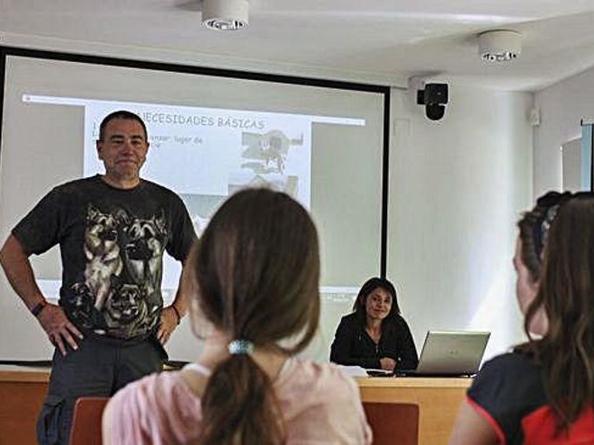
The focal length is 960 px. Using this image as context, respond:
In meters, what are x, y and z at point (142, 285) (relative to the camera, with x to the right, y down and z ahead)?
(-0.45, 0.18, 2.78)

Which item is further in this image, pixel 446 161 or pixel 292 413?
pixel 446 161

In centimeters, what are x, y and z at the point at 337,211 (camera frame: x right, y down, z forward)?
(25, -7, 597)

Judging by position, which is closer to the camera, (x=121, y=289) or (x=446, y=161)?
(x=121, y=289)

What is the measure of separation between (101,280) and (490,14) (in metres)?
2.82

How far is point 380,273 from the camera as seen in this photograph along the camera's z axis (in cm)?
604

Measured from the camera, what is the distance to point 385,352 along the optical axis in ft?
16.7

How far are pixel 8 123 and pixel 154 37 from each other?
94cm

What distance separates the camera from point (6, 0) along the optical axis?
4.65 meters

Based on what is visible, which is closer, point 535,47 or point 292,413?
point 292,413

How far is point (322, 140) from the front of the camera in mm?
5963

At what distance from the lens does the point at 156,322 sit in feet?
9.21

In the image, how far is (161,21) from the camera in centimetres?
501

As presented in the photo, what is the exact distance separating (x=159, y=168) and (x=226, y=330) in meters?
4.34

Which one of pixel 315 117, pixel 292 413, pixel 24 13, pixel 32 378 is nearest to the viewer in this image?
pixel 292 413

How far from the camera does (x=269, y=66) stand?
583cm

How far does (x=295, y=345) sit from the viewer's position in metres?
1.32

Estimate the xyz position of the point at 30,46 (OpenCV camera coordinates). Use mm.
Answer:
(-1482, -980, 5291)

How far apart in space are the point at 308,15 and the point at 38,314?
101 inches

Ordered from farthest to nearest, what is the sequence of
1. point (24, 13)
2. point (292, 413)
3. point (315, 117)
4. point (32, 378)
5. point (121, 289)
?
point (315, 117)
point (24, 13)
point (32, 378)
point (121, 289)
point (292, 413)

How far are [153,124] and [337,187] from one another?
122cm

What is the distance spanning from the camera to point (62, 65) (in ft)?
17.7

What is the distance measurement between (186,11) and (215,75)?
890 millimetres
